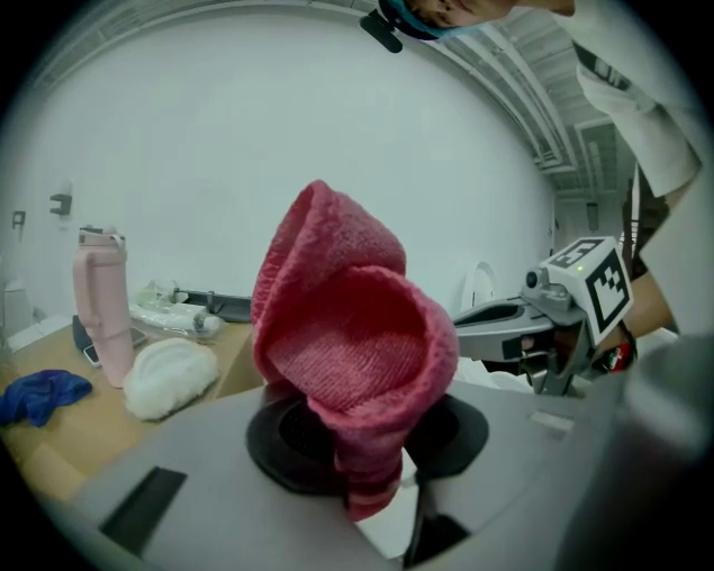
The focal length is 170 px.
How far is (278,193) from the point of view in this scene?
0.559 m

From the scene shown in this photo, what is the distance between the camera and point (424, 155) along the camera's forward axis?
2.380 ft

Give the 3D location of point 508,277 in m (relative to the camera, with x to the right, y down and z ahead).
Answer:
(1.265, -0.069, 1.128)

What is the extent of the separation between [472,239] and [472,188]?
0.343 m

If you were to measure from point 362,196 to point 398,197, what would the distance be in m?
0.180

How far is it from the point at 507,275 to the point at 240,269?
1769 millimetres

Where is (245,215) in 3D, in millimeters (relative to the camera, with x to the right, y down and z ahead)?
(-413, -260, 538)

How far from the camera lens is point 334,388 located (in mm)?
65

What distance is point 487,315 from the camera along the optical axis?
155mm

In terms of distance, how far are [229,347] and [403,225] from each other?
2.617 ft

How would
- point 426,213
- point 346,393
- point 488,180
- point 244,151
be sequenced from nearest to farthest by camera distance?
point 346,393 → point 244,151 → point 426,213 → point 488,180

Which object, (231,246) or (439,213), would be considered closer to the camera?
(231,246)

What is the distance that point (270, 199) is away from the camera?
555 mm

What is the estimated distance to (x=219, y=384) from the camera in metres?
0.232

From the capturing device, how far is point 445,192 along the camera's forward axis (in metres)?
0.799

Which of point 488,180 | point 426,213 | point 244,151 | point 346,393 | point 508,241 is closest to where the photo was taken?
point 346,393

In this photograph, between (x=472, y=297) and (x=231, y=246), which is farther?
(x=472, y=297)

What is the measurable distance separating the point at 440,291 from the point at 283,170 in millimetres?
943

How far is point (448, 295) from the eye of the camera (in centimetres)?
90.1

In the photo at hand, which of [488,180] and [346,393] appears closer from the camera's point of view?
[346,393]

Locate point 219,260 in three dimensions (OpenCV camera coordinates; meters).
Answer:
(-0.514, -0.094, 0.533)

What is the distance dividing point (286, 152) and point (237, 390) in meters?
0.807

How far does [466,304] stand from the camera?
80.4 centimetres
